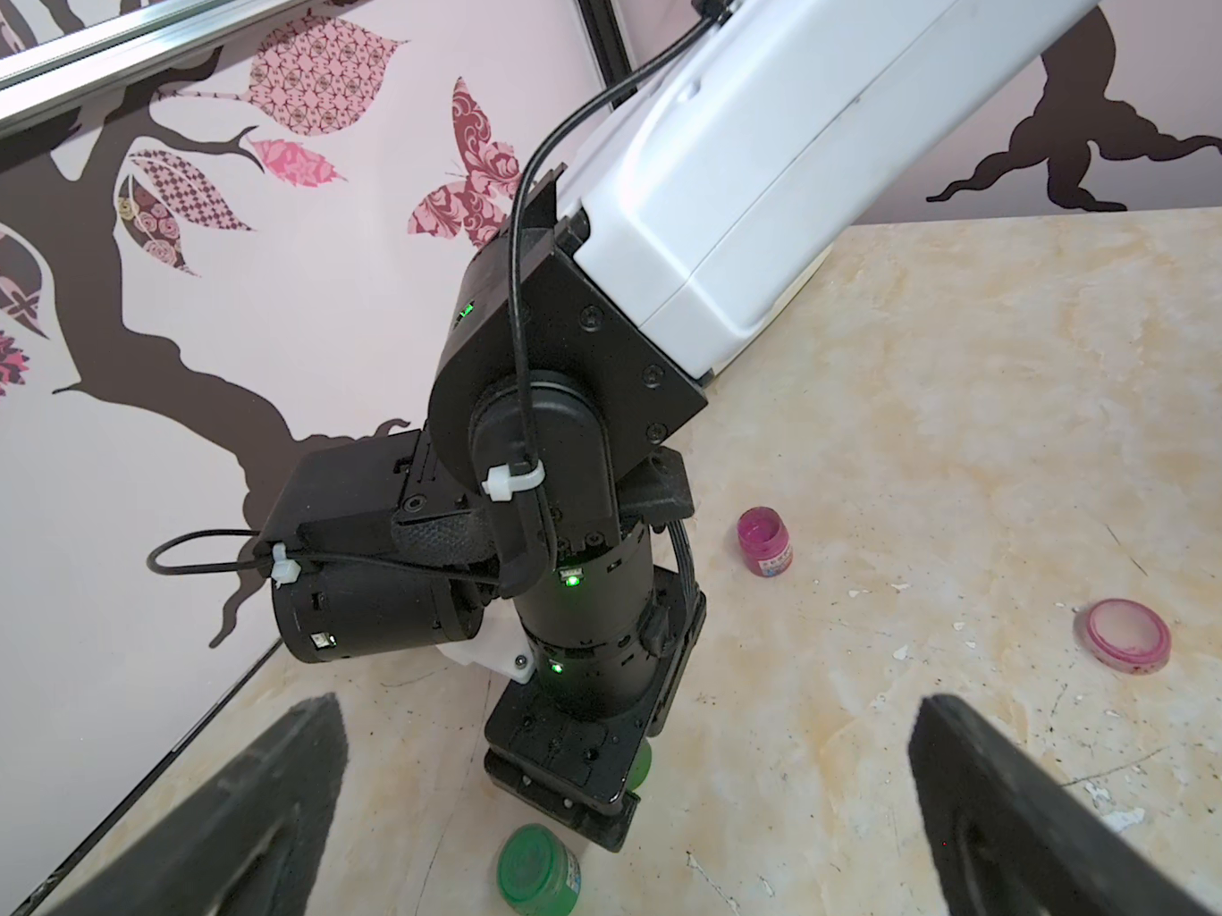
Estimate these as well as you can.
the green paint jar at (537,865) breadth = 4.4 centimetres
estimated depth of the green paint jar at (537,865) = 29.7 centimetres
